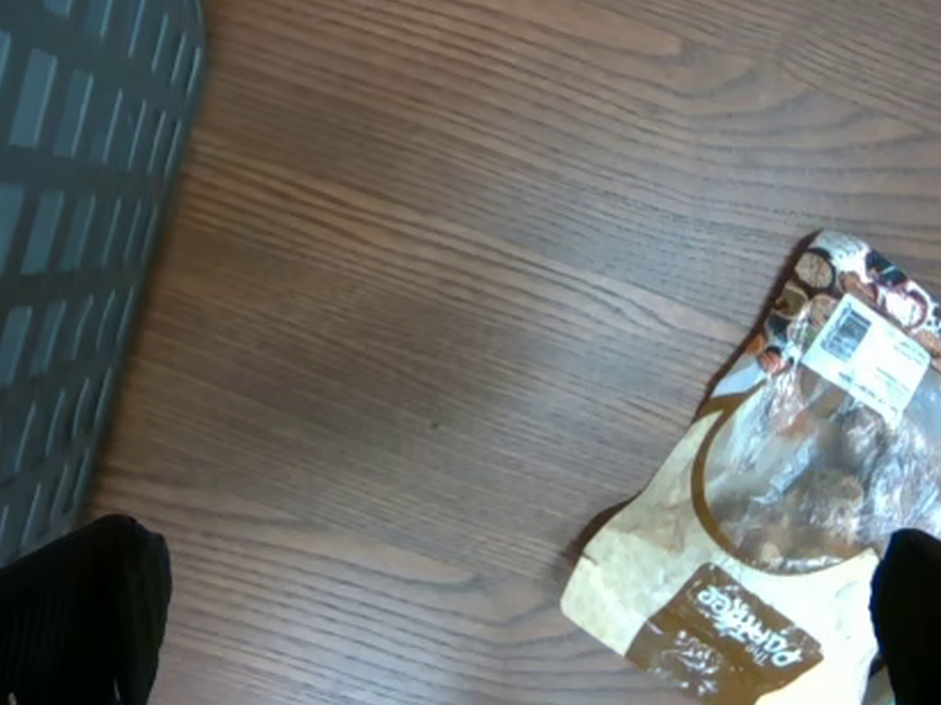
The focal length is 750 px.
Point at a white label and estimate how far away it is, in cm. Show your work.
Location: (866, 357)
Opposite edges: (825, 328), (915, 391)
Span in pixels = √((915 − 825)² + (391 − 328)²) = 110 px
Physical span ≈ 4.9 cm
Distance = focal length × physical span ÷ span in pixels = 750 × 4.9 ÷ 110 = 33.4 cm
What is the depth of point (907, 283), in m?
0.354
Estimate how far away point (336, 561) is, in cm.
37.2
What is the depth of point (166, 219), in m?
0.357
